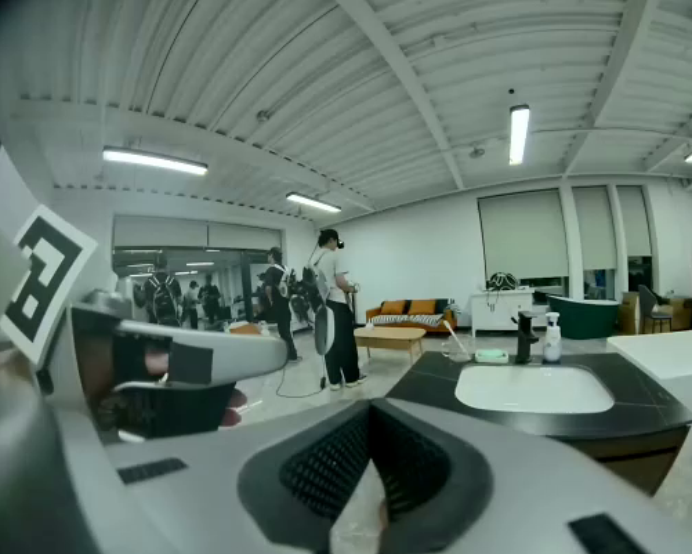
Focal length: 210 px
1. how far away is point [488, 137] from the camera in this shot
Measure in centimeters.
222.3 centimeters from the camera.
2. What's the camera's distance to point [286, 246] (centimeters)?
About 523.9 centimeters.
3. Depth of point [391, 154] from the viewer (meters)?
Close to 2.857 meters.
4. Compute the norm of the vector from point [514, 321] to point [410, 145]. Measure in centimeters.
approx 310.1 centimeters
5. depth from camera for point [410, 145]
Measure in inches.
About 103.9 inches from the camera.
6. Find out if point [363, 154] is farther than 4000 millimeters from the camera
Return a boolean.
False
